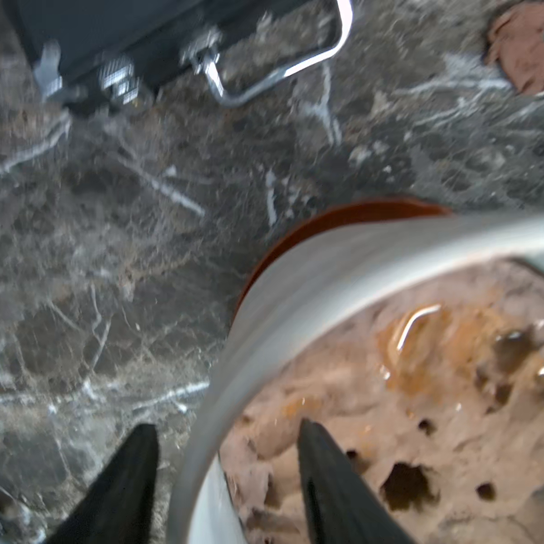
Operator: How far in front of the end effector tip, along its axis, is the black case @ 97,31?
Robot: In the gripper's forward direction, the gap from the tips to the black case @ 97,31 measures 15.6 cm.
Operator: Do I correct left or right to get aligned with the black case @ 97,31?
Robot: To bring the tool in line with the black case @ 97,31, nudge it left.
